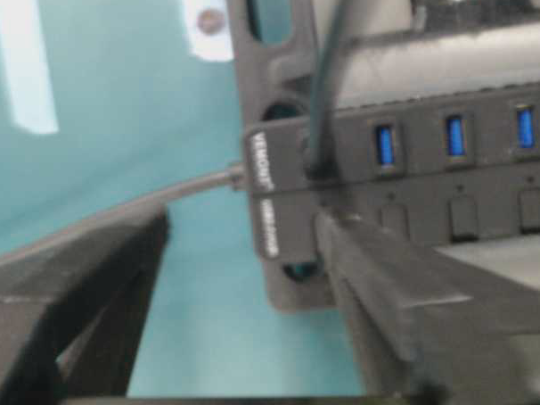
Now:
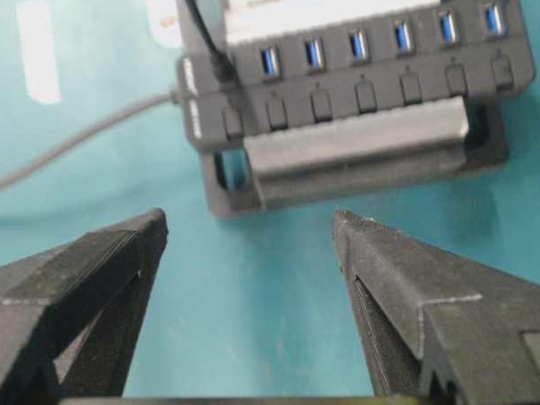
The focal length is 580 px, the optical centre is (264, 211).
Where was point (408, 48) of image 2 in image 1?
out of view
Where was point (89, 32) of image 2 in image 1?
[100, 34]
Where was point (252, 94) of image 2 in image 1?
[358, 196]
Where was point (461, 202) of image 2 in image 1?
out of view
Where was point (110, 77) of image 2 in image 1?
[130, 103]
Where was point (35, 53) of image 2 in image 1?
[22, 59]
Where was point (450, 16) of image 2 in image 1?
out of view
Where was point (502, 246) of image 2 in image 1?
out of view
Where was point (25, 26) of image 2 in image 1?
[6, 17]
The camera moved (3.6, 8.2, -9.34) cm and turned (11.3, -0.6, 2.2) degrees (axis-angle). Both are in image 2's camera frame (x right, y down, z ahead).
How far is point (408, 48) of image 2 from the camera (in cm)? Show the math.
In image 1: out of view, so can't triangulate
Depth by eye ≈ 26.2 cm
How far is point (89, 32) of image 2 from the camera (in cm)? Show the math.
In image 1: (100, 34)
Lens distortion: small
Corrected for the turn = (100, 34) rotated by (-11.3, 0.6, -2.2) degrees = (108, 160)
Parallax in y = 160 − 32 = 128 px
Pixels from centre = 160 − 211 = -51 px
Depth = (focal length × move down − pixels from centre × move ahead) ÷ parallax = (580 × 8.2 − (-51) × (-9.34)) ÷ 128 = (4756 − 476.34) ÷ 128 = 4279.66 ÷ 128 = 33.4 cm
